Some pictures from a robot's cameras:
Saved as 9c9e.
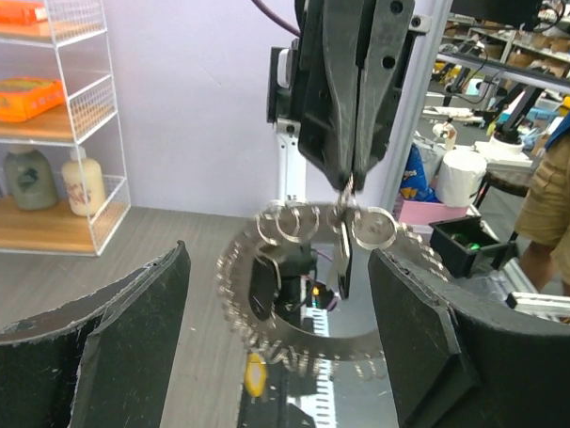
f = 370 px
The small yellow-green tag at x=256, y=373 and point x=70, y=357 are 0.55 m apart.
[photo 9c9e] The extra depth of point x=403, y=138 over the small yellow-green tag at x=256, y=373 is 0.26 m.
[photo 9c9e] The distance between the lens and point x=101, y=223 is 0.82 m.
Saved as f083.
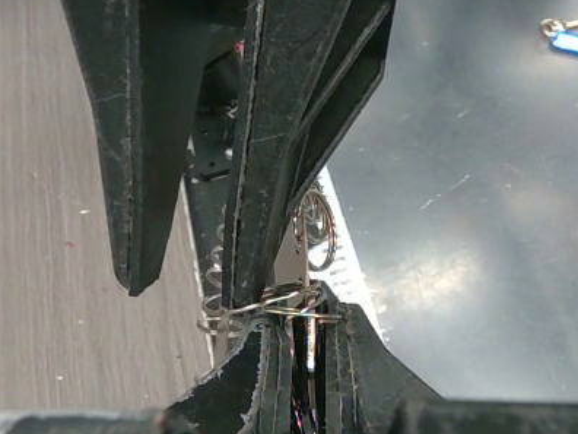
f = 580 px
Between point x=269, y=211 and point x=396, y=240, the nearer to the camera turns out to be point x=269, y=211.
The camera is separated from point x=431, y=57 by 0.59 m.
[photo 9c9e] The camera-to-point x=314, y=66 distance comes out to 0.22 m.
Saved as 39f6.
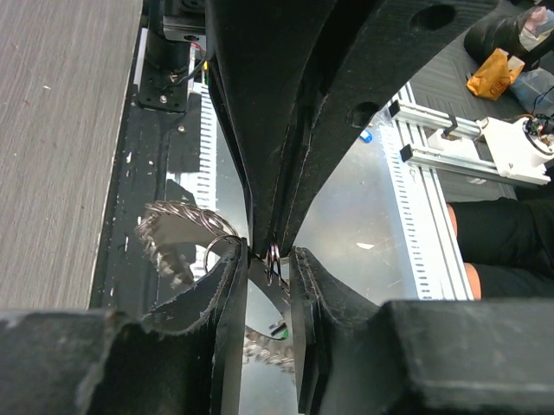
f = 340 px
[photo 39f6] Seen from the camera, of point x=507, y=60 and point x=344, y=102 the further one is point x=507, y=60.
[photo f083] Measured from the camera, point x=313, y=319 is 0.13 m away.
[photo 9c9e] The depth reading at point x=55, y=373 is 0.06 m.
